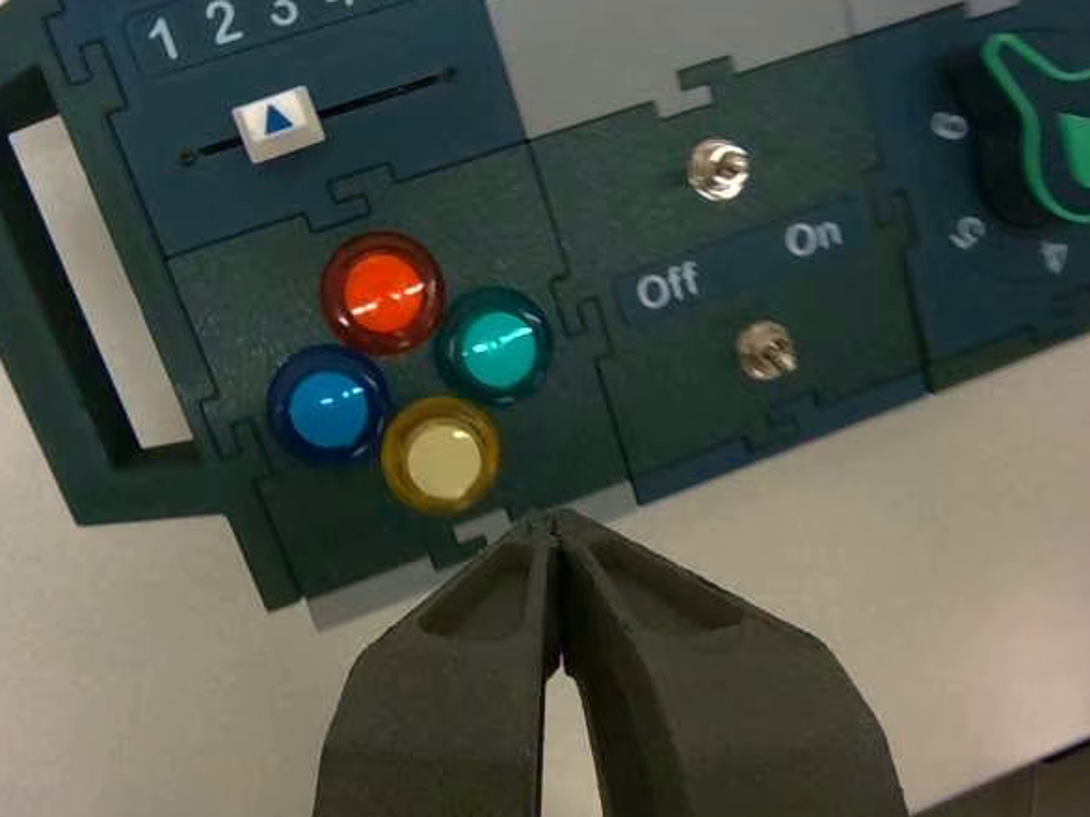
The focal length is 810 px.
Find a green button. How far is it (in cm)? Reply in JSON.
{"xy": [499, 347], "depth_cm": 21.4}
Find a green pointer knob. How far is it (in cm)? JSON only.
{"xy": [1068, 129], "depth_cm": 21.9}
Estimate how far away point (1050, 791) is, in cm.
50.4
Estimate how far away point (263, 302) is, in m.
0.21
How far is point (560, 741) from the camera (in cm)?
34.2
